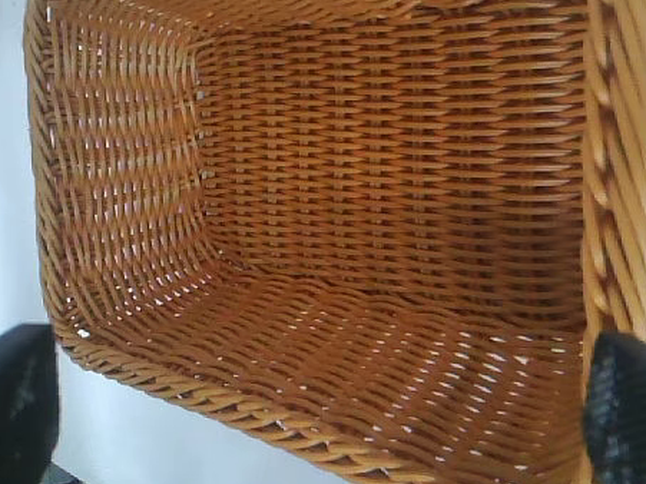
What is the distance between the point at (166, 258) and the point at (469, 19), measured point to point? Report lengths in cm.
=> 19.2
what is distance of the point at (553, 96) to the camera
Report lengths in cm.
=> 25.4
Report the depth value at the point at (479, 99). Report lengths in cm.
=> 27.2
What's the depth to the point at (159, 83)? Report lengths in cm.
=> 35.9
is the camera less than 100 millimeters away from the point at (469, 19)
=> no
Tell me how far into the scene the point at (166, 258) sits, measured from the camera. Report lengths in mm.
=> 371
